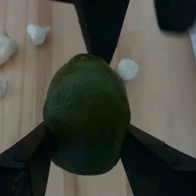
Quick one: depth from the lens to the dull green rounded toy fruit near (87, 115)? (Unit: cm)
8.8 centimetres
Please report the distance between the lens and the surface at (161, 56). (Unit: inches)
11.8 inches
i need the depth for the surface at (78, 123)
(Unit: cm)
8.9 centimetres
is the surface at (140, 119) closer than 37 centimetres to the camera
yes
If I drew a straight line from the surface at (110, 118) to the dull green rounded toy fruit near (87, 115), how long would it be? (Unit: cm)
1.2 centimetres
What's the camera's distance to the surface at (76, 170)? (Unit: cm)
9.7 centimetres
